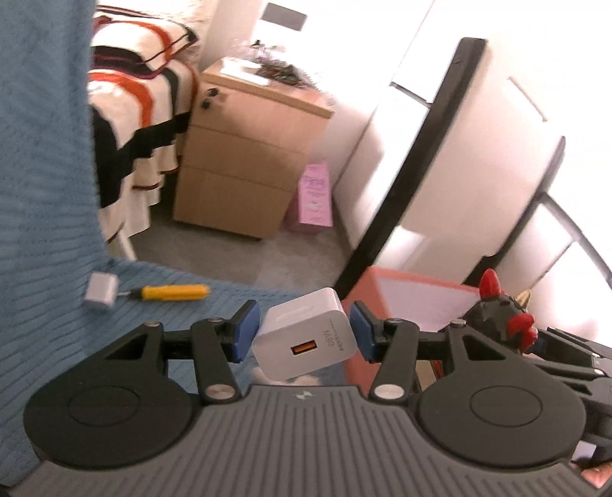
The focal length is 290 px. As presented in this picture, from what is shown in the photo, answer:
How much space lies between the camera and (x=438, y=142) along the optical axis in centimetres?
33.3

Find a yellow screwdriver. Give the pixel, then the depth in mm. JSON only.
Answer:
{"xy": [172, 293], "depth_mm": 366}

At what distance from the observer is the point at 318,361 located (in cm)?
13.2

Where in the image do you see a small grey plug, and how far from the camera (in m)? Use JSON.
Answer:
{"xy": [100, 294], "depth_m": 0.300}

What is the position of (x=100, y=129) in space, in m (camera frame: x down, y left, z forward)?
(-0.185, 0.347, 0.363)

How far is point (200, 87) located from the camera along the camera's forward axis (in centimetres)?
69.1

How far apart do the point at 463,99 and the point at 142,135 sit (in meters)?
0.607

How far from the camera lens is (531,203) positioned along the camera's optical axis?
44.5 cm

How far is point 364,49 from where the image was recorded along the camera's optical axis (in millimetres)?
1046

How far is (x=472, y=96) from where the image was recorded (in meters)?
0.301

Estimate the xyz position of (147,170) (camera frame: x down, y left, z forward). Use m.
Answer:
(-0.161, 0.372, 0.581)

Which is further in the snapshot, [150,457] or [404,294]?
[404,294]

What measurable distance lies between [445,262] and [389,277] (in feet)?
1.118

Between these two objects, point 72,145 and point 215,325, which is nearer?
point 215,325

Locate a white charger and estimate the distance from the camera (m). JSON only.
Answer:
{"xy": [306, 340], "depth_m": 0.129}

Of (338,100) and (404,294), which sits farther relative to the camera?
(338,100)

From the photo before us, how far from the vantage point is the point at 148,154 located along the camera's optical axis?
0.566 metres

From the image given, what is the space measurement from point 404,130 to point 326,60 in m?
0.459

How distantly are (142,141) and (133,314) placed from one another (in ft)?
1.293

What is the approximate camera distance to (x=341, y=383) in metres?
0.374

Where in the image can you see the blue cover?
[46,313]
